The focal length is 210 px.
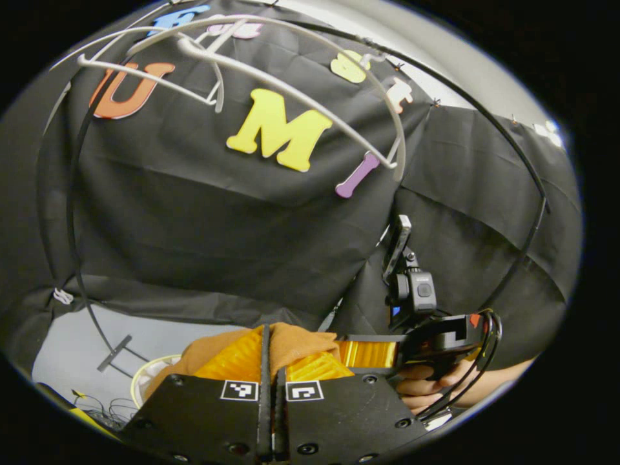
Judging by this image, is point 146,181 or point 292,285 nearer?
point 146,181

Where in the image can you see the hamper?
(147, 378)

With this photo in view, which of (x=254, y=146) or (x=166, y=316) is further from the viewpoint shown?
(x=166, y=316)

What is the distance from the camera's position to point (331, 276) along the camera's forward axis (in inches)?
45.25

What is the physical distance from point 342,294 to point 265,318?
509mm

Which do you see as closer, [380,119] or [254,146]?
[254,146]

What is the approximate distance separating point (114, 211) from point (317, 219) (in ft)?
2.827

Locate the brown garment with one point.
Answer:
(292,339)

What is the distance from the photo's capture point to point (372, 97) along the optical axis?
719mm

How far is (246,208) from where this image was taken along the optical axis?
0.759m

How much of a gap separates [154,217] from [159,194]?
10.9 centimetres

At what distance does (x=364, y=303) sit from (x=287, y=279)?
0.430 meters

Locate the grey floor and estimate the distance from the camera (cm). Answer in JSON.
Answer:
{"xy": [173, 332], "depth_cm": 82.7}

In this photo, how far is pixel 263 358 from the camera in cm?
9.4

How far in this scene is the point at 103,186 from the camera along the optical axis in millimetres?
444

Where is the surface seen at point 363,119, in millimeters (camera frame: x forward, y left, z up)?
(761, -254, 552)

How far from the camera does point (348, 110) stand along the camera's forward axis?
71.8cm

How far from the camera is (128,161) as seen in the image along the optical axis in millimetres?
461

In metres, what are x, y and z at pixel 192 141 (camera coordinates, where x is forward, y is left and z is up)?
(0.545, 0.375, 0.351)

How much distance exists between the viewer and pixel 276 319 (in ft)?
3.817
